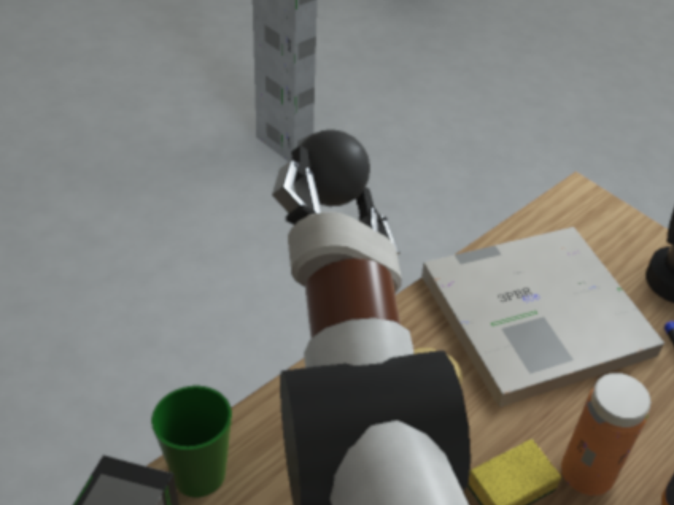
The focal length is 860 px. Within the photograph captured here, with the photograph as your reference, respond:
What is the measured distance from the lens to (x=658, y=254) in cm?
114.7

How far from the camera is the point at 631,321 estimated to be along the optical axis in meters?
1.066

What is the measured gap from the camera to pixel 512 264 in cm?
113.2

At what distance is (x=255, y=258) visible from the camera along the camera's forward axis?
2.440m

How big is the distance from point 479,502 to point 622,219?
545 mm

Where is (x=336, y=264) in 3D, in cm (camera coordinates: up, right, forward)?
(-0.9, 0.0, 65.4)

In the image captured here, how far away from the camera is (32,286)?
2334 millimetres

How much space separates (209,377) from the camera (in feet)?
7.029

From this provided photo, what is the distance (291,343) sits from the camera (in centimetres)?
222.4

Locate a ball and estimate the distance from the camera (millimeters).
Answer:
(337, 167), 723 millimeters

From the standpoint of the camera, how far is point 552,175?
109.14 inches

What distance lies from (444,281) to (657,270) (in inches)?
11.75

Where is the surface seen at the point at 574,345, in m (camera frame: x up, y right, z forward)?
(-0.115, 0.293, 1.034)
